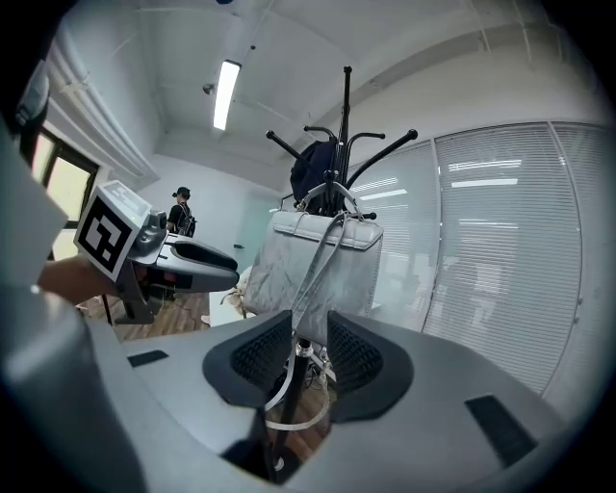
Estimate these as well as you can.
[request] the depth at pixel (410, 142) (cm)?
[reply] 105.4 centimetres
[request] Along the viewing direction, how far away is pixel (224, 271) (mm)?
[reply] 154 millimetres
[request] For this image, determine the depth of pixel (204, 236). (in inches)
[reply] 98.8 inches
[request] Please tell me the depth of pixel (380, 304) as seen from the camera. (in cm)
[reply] 119.2 centimetres
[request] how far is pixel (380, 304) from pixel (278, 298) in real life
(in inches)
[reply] 50.7 inches
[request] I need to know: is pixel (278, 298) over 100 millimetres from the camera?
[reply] yep
